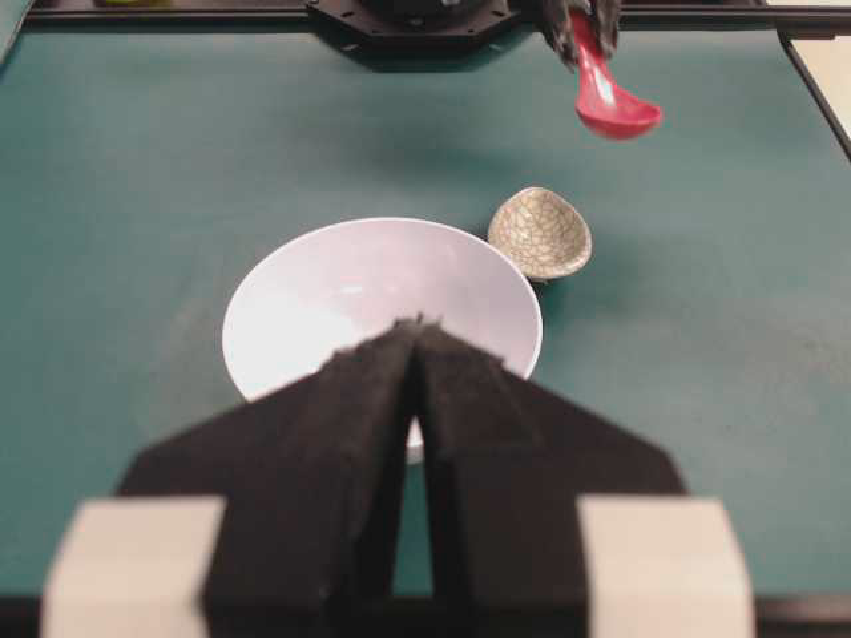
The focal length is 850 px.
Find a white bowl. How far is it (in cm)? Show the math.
Location: (266, 319)
Edge pixels: (225, 315), (532, 290)
Size in the image = √((532 - 225)² + (315 - 290)²) = 308 px
Actual size ≈ 15.6 cm
Distance from the camera = focal length × actual size / size in the image = 850 × 15.6 / 308 = 43.1 cm
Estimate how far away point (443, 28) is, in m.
0.694
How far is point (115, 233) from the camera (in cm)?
55.0
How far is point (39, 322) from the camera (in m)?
0.494
